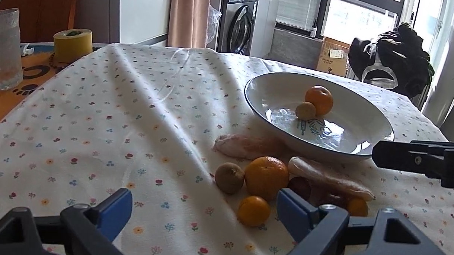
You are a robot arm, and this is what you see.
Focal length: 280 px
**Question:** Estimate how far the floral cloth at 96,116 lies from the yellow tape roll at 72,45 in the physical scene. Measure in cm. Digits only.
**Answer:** 23.6

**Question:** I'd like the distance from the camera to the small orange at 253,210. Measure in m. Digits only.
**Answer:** 0.207

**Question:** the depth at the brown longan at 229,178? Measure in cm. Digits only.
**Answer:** 23.6

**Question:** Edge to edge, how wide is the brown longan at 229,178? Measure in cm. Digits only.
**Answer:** 2.7

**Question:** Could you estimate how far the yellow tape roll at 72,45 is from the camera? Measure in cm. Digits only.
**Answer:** 46.7

